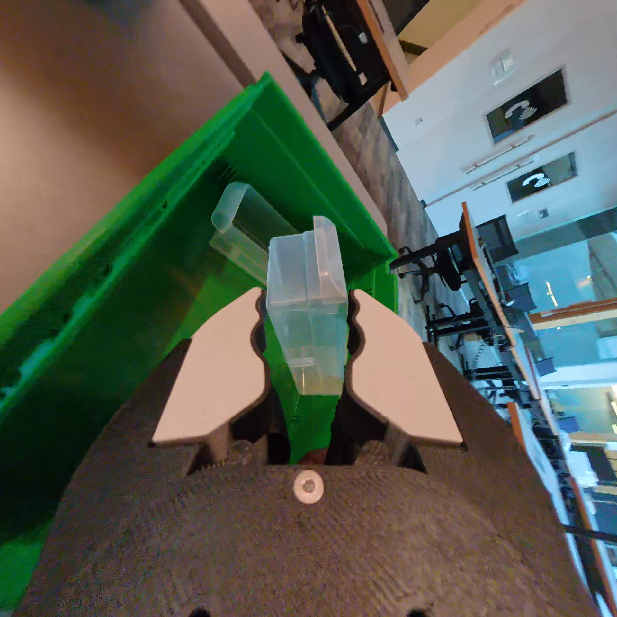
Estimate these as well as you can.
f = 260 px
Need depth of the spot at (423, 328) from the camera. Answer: About 113.0 inches.
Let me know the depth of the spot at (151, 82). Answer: About 9.3 inches.
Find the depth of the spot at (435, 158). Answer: About 160.1 inches.
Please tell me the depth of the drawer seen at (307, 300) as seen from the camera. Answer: About 4.8 inches.
